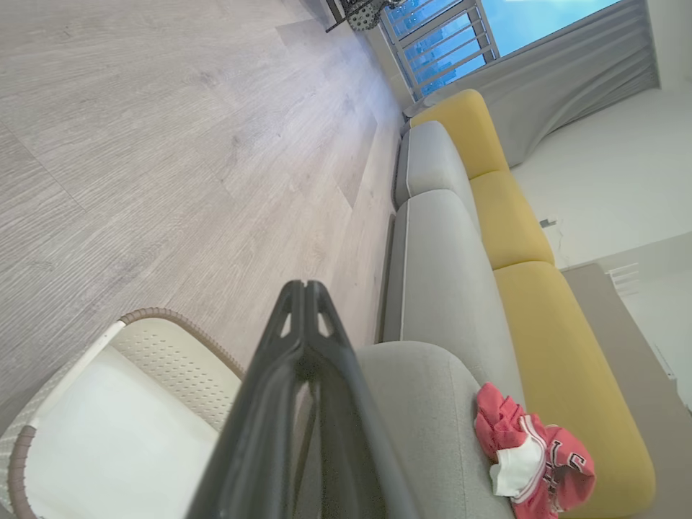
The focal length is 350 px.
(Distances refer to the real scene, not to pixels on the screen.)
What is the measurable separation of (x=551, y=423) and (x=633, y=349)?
0.70 m

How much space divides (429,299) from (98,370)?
100.4 centimetres

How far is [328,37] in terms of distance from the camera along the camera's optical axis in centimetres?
200.5

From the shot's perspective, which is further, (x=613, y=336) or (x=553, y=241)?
(x=553, y=241)

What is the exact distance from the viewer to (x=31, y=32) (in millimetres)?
478

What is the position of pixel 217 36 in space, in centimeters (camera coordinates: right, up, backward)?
(-36.8, 64.2, -95.1)

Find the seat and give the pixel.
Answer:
(431,418)

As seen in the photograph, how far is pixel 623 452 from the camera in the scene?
3.846 ft

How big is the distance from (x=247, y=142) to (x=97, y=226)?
516 mm

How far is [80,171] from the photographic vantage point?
0.49 m

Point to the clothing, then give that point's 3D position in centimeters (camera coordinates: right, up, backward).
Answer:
(532, 461), at (28.8, -31.4, -57.1)

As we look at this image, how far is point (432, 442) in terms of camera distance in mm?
576

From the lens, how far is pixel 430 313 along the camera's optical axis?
1.16 metres

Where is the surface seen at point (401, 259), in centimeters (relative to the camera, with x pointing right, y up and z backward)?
(22.6, 0.1, -149.2)

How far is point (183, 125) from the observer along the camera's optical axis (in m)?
0.72

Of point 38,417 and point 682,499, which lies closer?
point 38,417

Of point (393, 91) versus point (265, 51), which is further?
point (393, 91)

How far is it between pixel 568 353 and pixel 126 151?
1.68m

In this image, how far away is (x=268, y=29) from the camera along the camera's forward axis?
50.78 inches
